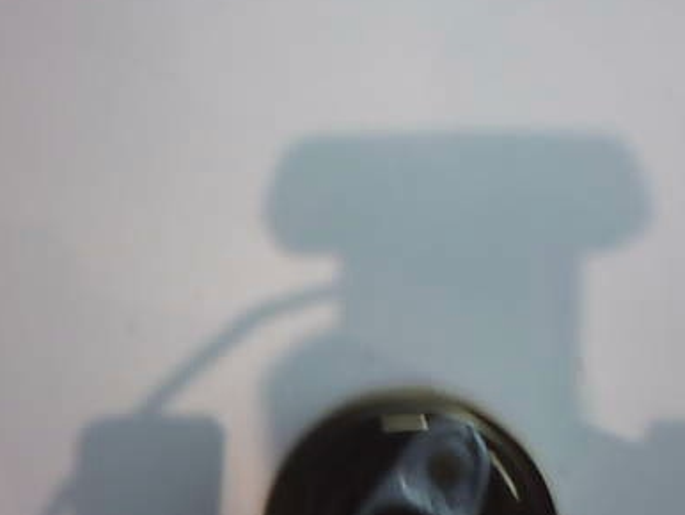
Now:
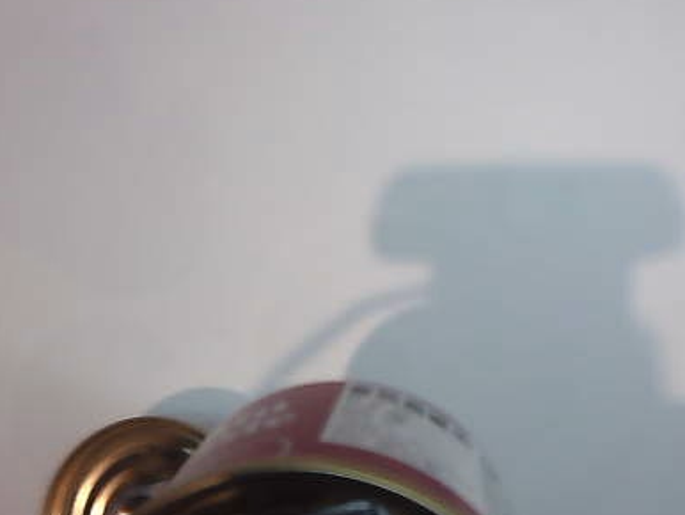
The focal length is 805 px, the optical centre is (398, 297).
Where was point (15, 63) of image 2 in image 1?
out of view
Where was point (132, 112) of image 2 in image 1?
out of view
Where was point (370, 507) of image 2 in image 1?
moved
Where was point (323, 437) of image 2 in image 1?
moved
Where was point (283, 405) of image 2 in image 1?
moved
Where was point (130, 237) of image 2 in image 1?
out of view
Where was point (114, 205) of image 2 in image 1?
out of view
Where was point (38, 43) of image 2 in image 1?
out of view
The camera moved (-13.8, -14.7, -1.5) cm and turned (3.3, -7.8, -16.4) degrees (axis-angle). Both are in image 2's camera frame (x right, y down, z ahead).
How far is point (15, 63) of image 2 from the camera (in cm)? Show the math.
In image 1: out of view, so can't triangulate
Estimated depth ≈ 27.4 cm
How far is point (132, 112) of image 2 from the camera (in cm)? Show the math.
In image 1: out of view, so can't triangulate
Estimated depth ≈ 26.5 cm
